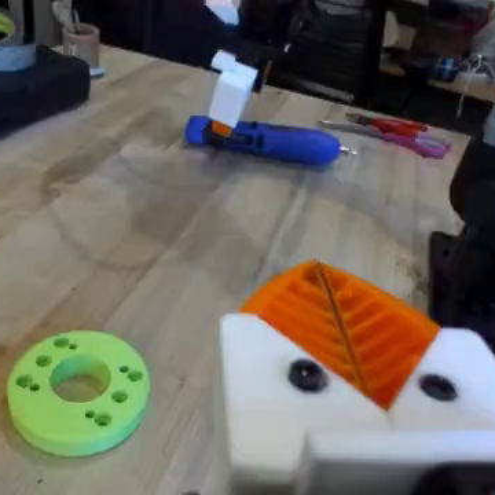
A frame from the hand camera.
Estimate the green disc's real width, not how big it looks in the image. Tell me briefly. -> The green disc is approximately 8.6 centimeters in width.
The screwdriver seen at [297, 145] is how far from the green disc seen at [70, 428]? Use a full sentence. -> The green disc seen at [70, 428] and the screwdriver seen at [297, 145] sit about 47.2 centimeters from each other.
